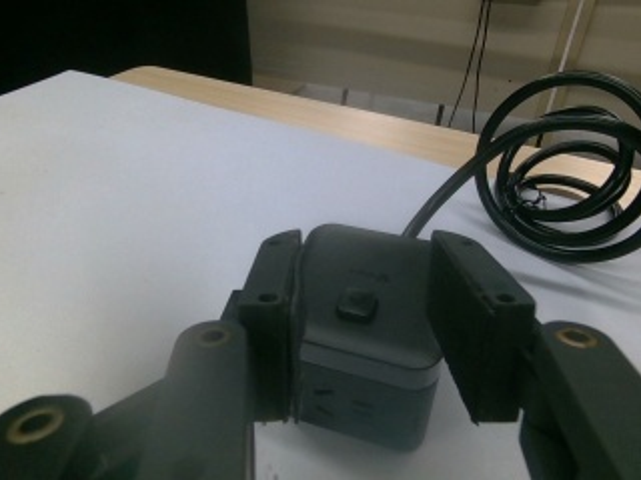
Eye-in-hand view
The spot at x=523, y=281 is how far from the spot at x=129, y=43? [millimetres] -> 894
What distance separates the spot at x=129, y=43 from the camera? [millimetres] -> 858
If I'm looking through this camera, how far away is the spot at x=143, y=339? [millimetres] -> 209
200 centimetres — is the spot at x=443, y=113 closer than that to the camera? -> yes
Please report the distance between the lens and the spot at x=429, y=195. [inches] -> 11.3
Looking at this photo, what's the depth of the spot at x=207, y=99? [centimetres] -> 47.1
